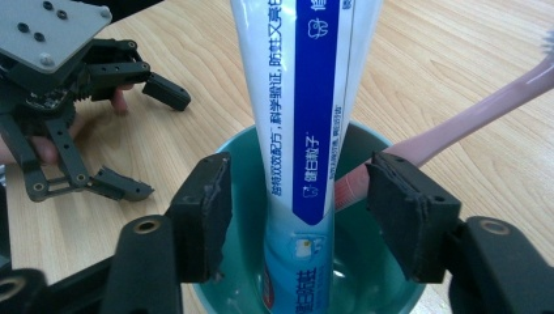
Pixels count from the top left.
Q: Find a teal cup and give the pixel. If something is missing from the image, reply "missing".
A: [242, 157]
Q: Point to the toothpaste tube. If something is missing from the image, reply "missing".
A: [307, 98]
